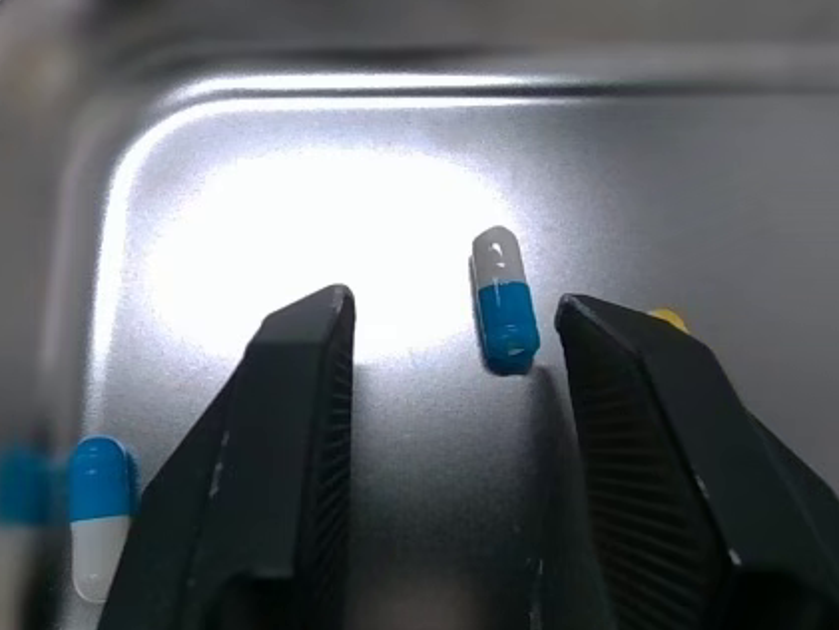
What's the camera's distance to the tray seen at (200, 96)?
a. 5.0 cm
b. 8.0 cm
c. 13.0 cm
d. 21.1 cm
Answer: c. 13.0 cm
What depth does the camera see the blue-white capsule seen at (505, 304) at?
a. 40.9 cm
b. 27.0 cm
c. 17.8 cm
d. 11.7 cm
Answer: d. 11.7 cm
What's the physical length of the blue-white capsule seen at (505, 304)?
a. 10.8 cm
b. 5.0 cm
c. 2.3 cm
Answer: c. 2.3 cm
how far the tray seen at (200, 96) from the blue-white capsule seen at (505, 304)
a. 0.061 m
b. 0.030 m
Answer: a. 0.061 m
